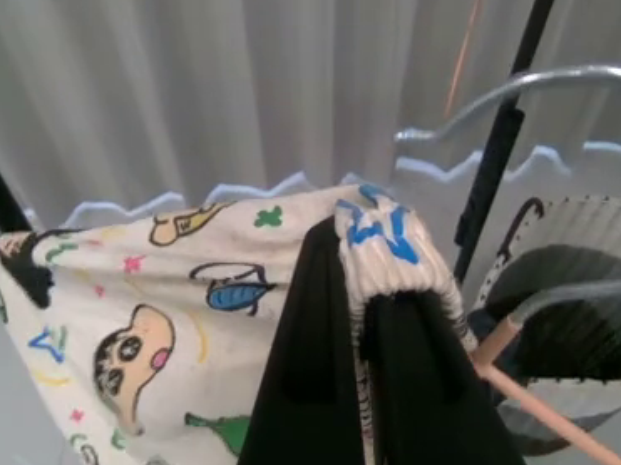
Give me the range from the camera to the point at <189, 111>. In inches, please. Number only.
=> 55.6
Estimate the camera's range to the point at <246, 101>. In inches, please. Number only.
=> 55.2
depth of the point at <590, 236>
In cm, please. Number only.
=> 111.0
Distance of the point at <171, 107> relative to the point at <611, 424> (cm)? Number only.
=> 128.1
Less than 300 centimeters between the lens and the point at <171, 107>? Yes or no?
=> Yes
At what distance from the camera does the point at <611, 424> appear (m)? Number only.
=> 1.210
